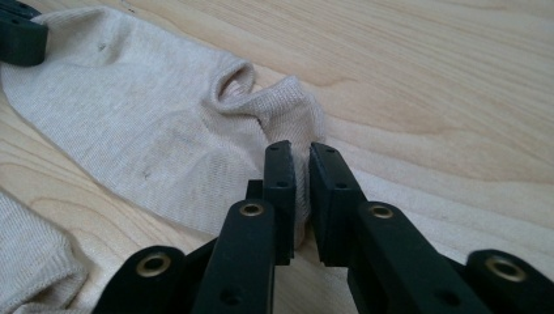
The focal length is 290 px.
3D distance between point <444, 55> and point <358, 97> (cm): 5.5
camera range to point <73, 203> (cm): 11.3
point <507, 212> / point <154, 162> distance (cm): 13.1
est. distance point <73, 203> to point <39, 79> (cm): 6.7
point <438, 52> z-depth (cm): 14.6
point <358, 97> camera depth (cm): 13.4
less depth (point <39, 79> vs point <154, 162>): point <154, 162>
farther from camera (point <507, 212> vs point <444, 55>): point <444, 55>
